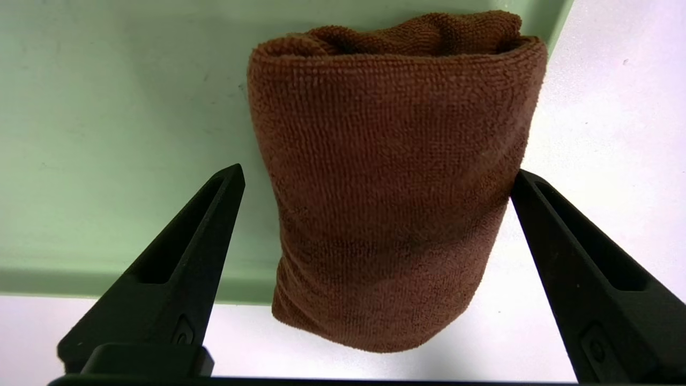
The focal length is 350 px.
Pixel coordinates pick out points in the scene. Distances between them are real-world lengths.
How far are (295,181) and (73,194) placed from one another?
0.133 meters

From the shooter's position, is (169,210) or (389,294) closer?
(389,294)

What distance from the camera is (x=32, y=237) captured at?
6.82 inches

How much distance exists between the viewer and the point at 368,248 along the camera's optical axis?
0.336 feet

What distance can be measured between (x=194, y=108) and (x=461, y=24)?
10.3 centimetres

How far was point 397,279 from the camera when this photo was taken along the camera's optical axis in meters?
0.113

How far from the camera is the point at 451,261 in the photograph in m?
0.117

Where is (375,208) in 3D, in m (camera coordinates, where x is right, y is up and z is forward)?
(0.008, -0.004, 0.094)

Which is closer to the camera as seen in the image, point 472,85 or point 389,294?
point 472,85

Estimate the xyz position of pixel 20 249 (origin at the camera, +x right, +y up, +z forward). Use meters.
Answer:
(-0.167, -0.028, 0.177)

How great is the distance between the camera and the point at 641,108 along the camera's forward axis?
0.150m

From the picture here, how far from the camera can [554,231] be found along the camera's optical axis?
0.091 m

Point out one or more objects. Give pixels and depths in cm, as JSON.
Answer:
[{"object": "tray", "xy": [106, 106], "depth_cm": 13.8}, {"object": "towel", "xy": [396, 176], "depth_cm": 9.1}]

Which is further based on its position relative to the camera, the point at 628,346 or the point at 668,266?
the point at 668,266

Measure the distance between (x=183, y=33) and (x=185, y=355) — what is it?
11.3 cm

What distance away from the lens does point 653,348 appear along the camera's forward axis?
0.197 feet

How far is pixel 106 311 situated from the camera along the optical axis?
6.5 cm
